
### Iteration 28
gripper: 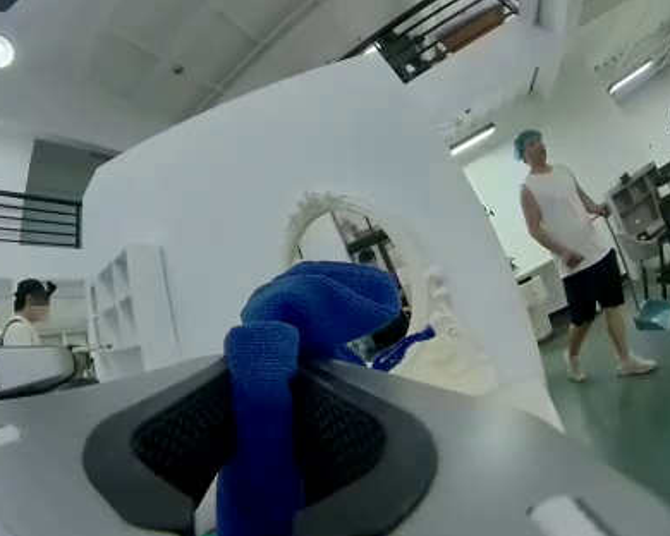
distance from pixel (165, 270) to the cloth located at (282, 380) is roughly 5.7 feet
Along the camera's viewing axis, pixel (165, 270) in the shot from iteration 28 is 4.8 feet out.
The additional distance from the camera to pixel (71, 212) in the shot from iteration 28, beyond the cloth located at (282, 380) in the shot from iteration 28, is 7.8 feet.

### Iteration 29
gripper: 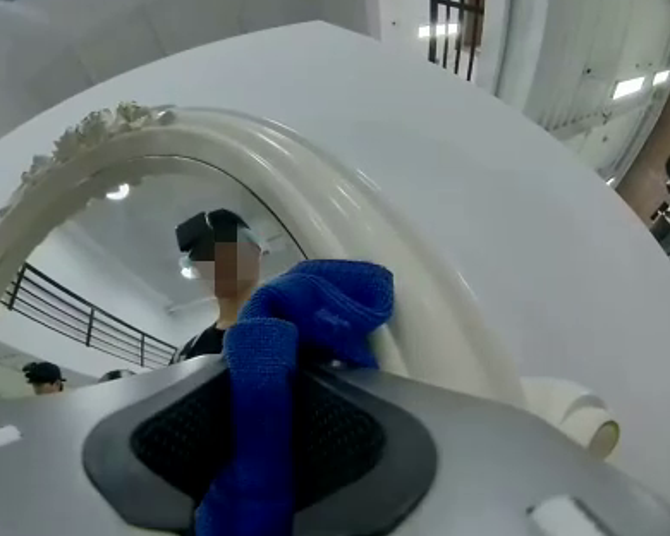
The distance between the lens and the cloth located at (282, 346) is 0.3 feet.
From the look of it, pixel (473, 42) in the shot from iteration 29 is 6.3 feet from the camera.
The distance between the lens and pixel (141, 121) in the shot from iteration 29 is 0.6 feet.
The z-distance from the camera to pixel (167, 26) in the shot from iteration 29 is 7.0 feet.
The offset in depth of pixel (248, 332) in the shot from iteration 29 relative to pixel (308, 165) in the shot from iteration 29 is -0.2 feet.
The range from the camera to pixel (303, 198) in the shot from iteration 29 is 0.5 feet.
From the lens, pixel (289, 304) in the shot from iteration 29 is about 0.3 feet away.
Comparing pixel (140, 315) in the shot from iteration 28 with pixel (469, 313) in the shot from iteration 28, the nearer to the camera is pixel (469, 313) in the shot from iteration 28.
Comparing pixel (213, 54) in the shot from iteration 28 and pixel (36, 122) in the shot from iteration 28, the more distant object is pixel (213, 54) in the shot from iteration 28.
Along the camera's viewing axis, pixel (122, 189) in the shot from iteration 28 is 6.0 feet out.
